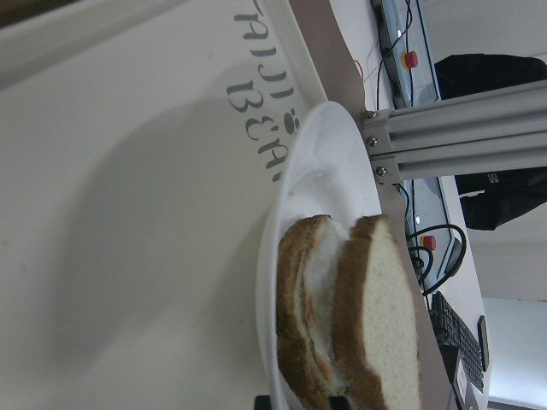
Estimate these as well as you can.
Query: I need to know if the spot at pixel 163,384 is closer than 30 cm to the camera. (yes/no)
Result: yes
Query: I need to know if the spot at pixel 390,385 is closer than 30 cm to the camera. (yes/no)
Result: yes
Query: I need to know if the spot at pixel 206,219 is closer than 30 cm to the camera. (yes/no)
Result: yes
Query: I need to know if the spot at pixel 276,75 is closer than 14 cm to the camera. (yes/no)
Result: no
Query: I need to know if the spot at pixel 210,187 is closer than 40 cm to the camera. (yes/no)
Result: yes
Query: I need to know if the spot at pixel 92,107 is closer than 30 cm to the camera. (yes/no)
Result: yes
